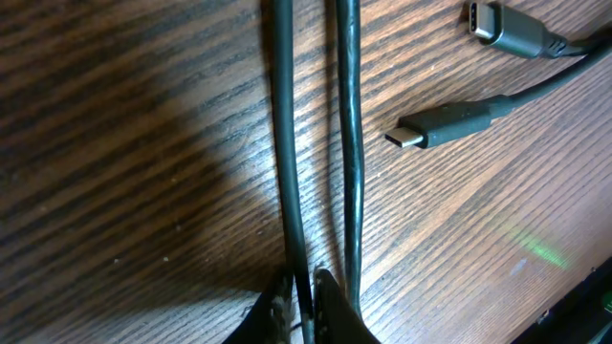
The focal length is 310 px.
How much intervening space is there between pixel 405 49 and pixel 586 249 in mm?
250

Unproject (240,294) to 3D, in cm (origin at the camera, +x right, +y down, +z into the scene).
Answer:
(-1.9, 3.6, 9.0)

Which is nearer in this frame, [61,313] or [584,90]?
[61,313]

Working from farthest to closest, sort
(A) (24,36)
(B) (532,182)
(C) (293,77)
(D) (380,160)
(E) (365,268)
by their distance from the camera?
(B) (532,182) → (E) (365,268) → (D) (380,160) → (C) (293,77) → (A) (24,36)

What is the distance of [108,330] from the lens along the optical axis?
0.076 m

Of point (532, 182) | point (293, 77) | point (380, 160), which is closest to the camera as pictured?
point (293, 77)

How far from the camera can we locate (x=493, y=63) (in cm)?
9.6

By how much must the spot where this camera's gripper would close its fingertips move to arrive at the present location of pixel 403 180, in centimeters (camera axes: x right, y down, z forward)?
(3.2, -3.1, 0.5)

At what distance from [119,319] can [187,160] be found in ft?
0.148

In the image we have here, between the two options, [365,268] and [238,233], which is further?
[365,268]

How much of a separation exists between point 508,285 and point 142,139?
212 mm

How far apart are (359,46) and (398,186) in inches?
1.91

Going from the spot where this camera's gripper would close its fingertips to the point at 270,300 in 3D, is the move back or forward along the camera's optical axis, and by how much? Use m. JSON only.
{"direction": "back", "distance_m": 0.025}

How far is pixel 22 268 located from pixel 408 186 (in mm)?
101

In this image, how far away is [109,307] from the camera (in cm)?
7.3

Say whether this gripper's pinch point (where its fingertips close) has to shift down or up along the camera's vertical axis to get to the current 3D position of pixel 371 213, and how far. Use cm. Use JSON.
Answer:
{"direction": "up", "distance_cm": 2.0}

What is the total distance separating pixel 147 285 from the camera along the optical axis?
0.247 ft

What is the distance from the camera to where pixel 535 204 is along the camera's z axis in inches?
6.05

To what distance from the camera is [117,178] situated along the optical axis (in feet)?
0.202

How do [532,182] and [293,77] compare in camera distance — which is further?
[532,182]

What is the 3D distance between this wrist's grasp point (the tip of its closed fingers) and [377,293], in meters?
0.043

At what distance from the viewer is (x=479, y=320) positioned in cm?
19.0

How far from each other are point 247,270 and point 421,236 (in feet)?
0.226

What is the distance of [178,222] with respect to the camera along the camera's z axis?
0.072m

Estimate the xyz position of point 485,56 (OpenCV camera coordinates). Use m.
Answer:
(0.054, -0.035, 0.093)

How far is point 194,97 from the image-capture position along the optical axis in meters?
0.062

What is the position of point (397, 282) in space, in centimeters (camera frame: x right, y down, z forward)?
(3.7, 4.5, 12.7)
